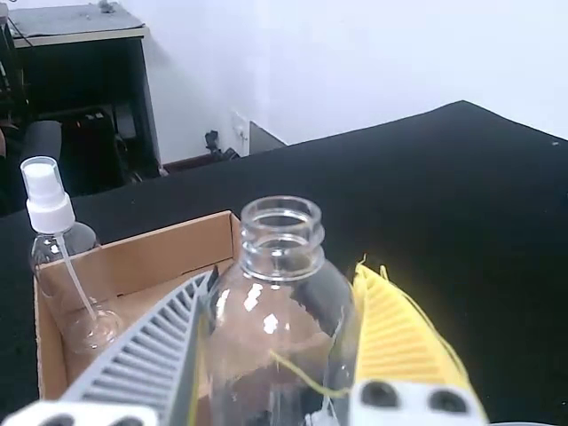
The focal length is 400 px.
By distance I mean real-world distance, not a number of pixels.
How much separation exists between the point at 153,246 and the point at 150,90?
134.0 centimetres

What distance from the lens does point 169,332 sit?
0.096m

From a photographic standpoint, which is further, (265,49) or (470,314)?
(265,49)

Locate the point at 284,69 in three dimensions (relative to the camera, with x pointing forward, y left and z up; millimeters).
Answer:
(1159, -29, 397)

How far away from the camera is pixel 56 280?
261 millimetres

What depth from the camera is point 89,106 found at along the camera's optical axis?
1481mm

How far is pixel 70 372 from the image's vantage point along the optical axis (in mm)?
287

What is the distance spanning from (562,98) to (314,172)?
15.17 inches

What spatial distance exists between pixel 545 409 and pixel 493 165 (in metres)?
0.374

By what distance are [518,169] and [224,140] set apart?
1277mm

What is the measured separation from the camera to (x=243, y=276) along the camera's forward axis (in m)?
0.107

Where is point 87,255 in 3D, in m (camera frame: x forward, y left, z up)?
(0.264, 0.122, -0.031)

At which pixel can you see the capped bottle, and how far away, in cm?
(61, 256), 25.5 cm

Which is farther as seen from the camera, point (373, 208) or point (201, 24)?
point (201, 24)

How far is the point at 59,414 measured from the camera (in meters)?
0.069

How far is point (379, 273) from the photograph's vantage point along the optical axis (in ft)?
1.251

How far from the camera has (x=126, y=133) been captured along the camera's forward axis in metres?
1.594
